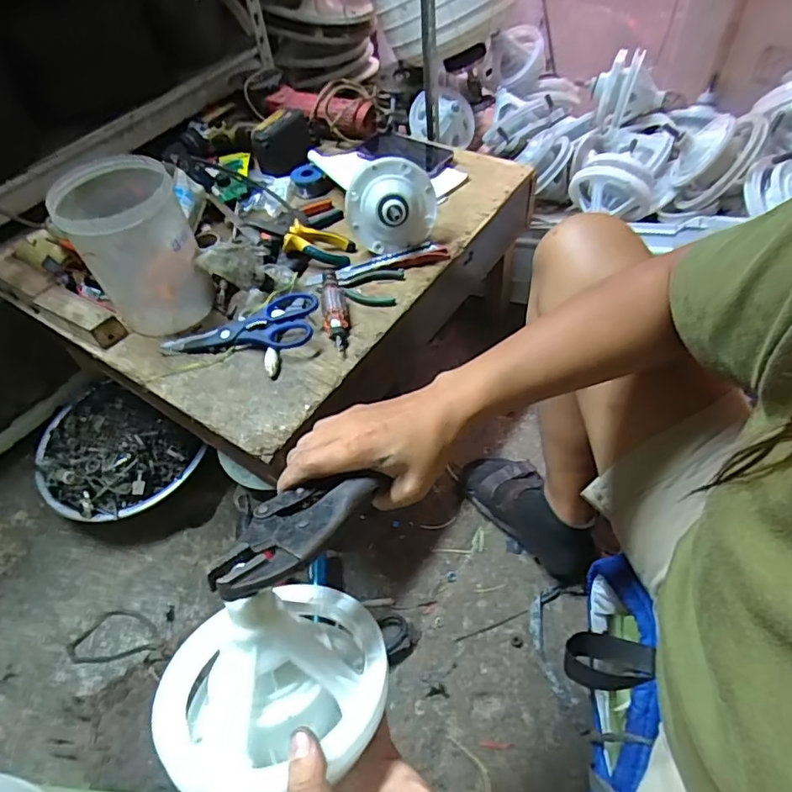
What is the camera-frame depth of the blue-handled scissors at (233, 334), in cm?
68.7
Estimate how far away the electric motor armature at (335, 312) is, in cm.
69.7
